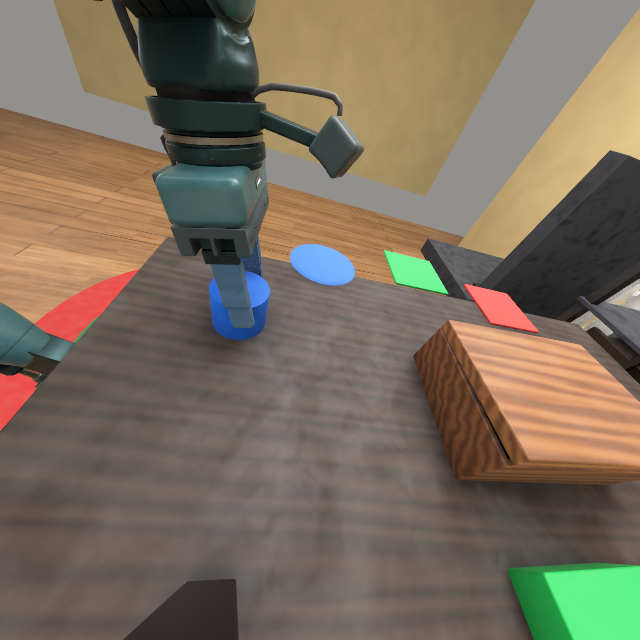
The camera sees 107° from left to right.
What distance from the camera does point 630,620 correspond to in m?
0.16

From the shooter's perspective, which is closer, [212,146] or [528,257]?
[212,146]

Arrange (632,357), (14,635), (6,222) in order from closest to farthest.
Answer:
1. (14,635)
2. (632,357)
3. (6,222)

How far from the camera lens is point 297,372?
0.829 ft

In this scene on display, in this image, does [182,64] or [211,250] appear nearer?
[182,64]

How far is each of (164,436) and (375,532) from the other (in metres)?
0.18

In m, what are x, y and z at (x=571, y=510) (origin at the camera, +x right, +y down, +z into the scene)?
(0.247, 0.187, 0.231)

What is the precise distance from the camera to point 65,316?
1040 millimetres

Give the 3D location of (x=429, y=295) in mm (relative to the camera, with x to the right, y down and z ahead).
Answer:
(200, -45, 429)

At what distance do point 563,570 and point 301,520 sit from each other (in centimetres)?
19.1

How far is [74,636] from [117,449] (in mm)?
88

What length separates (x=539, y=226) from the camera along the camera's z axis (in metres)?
0.79

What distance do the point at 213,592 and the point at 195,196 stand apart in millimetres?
199

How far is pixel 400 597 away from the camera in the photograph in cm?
15.9

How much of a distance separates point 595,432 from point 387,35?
4417 mm

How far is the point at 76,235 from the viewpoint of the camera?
1383mm

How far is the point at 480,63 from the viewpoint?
3.00 meters

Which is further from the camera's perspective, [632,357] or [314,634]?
[632,357]

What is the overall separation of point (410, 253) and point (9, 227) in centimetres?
288.7

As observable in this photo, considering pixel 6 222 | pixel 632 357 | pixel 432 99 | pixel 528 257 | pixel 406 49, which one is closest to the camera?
pixel 528 257

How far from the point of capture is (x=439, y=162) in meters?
3.79

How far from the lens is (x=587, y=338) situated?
1.571ft

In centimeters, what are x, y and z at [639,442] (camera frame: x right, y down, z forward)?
(27.9, 10.7, 20.5)
